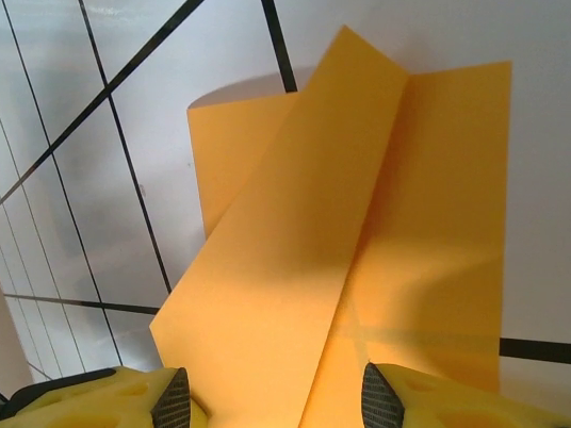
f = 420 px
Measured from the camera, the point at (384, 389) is 7.9 cm away.
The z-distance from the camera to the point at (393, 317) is 10.0 cm.
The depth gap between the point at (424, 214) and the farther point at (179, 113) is 5.4 cm.
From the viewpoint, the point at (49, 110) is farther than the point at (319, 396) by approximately 10.6 cm.
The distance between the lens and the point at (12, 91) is 27.6 cm.
